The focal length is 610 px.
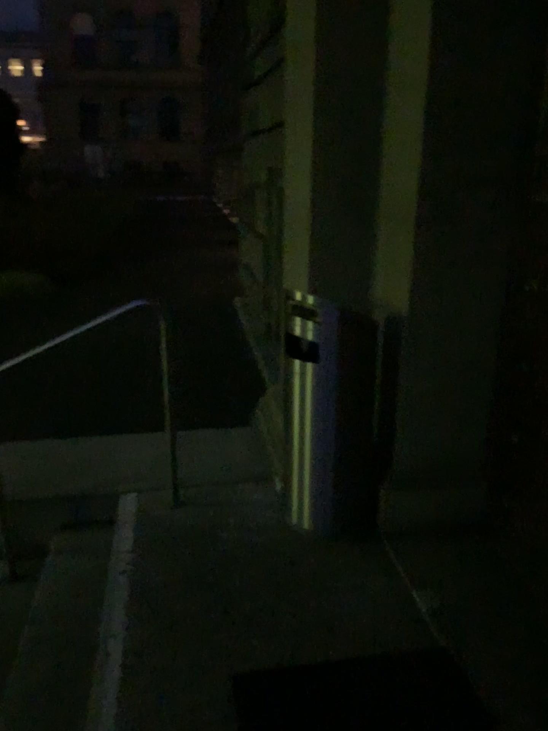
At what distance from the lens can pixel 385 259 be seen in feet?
8.41

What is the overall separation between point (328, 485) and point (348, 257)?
1.01m

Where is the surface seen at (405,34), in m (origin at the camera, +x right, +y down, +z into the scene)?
(0.47, -1.15, 2.17)

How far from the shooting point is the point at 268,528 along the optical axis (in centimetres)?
263

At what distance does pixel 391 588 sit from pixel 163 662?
0.86m

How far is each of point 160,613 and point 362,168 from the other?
6.40 feet

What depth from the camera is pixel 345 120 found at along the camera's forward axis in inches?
101

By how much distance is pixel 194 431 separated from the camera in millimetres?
3566

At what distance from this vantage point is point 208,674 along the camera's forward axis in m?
1.89

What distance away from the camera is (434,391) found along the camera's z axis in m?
2.50

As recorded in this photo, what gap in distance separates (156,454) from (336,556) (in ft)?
4.07

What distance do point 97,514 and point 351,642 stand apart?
4.73 feet

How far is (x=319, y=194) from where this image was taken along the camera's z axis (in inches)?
104

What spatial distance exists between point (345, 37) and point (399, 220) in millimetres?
800

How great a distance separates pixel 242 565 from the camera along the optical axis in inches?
94.4

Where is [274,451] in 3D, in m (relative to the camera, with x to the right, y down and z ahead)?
(0.01, 0.48, 3.15)

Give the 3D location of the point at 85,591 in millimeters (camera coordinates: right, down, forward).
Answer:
(-758, 945, 2479)

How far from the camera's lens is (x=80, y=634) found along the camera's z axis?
2.26 metres
